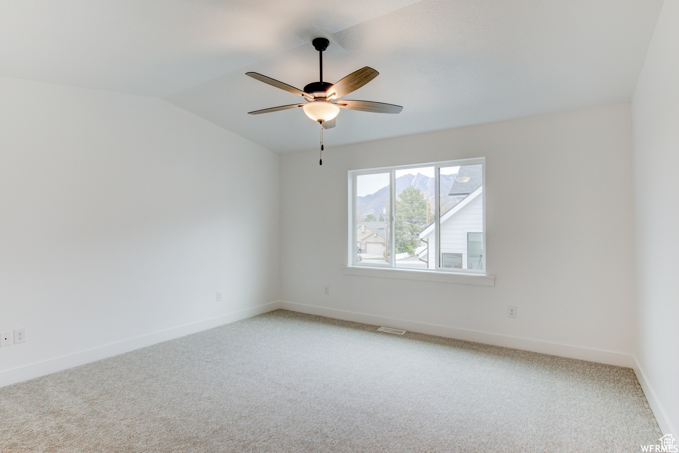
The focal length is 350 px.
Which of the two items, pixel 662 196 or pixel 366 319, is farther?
pixel 366 319

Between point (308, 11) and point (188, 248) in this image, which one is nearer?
point (308, 11)

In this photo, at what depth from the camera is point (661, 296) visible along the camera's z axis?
211 centimetres

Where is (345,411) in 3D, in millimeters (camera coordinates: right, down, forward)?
(42, 1201, 2289)

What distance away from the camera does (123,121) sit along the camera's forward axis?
3.41 m

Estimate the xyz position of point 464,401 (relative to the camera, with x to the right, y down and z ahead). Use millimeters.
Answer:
(857, 1192, 2404)

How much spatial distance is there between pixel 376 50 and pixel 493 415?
8.47 feet

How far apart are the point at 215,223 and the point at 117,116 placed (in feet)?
4.89

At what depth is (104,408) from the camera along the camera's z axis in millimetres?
2328

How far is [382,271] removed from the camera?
4223 millimetres

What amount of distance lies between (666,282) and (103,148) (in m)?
4.38

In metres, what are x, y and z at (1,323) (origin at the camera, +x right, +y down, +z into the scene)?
(-2.57, 0.74, 2.67)

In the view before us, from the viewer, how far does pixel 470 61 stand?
8.41 feet

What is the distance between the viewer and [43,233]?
289 cm

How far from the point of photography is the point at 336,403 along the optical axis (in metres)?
2.39

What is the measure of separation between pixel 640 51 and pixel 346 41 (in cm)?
191

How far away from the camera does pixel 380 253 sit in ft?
14.5

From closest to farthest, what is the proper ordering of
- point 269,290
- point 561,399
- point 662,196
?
point 662,196
point 561,399
point 269,290

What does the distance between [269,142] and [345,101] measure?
254cm

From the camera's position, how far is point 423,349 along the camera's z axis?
3.39 m

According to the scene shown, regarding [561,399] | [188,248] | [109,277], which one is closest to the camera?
[561,399]

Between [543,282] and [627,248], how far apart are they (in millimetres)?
685

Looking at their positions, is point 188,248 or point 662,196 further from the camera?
point 188,248
